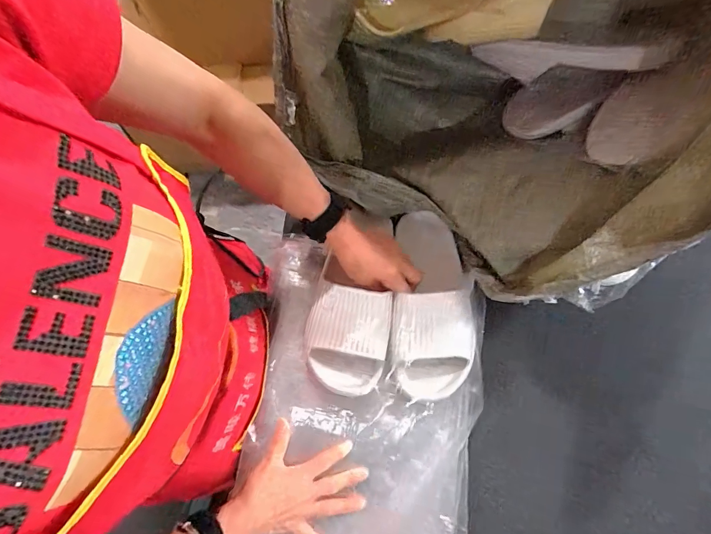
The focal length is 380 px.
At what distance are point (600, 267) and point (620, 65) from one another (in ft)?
0.793

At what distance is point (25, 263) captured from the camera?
16.1cm

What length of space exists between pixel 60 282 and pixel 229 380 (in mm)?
236

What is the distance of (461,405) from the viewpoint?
18.87 inches

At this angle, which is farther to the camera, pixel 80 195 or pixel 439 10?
pixel 439 10

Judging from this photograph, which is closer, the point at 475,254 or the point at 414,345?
the point at 414,345

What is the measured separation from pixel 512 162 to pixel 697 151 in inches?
6.97

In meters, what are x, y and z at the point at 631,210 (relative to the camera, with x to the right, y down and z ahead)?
(0.274, -0.056, 0.378)

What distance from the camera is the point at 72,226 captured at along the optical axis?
0.172m

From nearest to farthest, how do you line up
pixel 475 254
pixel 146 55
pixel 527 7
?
pixel 146 55 < pixel 527 7 < pixel 475 254

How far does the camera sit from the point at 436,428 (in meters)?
0.480

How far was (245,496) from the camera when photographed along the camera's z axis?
16.59 inches

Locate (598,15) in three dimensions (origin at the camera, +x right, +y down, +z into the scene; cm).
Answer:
(25.1, -26.0, 39.3)

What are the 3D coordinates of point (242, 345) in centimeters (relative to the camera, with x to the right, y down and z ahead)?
(-12.3, 8.6, 41.4)

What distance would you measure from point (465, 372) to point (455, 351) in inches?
1.40

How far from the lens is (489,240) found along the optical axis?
1.626 ft

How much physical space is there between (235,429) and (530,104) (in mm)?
560

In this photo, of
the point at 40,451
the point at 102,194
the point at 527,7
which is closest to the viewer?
the point at 40,451

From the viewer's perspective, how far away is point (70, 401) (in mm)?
167

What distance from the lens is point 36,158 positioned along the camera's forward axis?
0.164 m

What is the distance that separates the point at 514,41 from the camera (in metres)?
0.446

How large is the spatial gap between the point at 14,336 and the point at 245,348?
270mm

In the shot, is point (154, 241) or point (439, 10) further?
point (439, 10)
